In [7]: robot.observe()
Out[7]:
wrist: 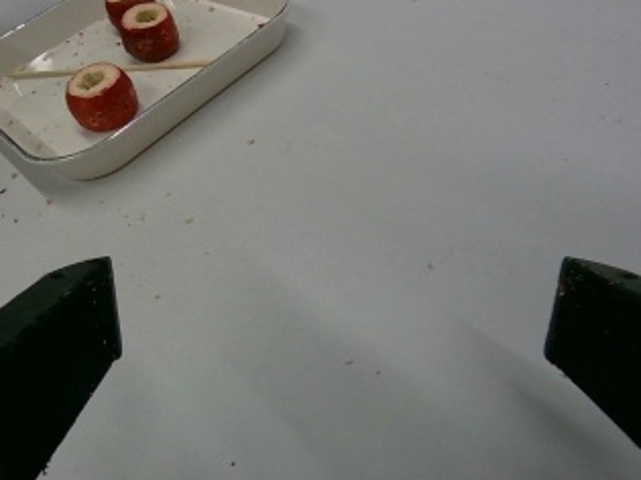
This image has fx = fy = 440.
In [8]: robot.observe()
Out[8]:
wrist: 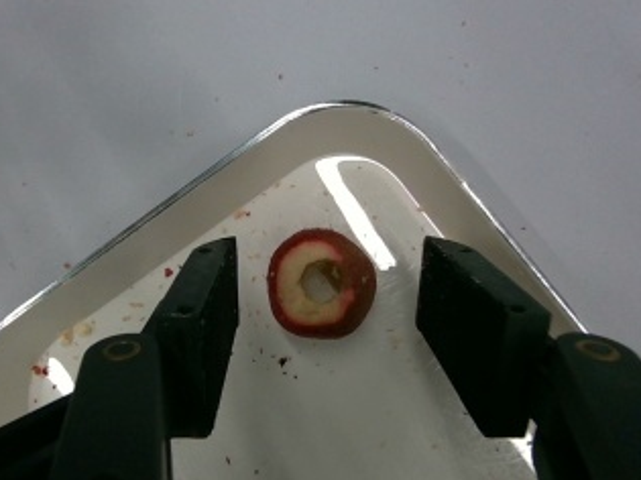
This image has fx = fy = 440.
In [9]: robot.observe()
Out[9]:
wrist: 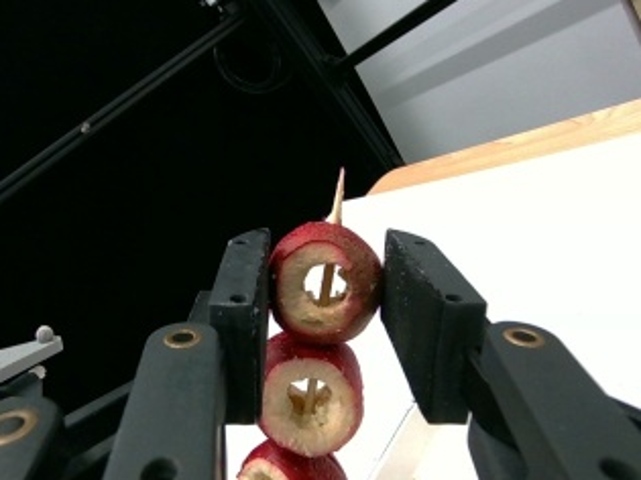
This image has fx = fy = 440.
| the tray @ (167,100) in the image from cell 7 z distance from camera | 17.9 cm |
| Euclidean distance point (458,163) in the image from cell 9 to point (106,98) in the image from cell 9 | 101.5 cm |
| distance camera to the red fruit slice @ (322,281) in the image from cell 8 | 11.4 cm |
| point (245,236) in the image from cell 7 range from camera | 15.4 cm |
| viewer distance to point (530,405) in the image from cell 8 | 7.1 cm |
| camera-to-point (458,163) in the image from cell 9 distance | 52.4 cm |
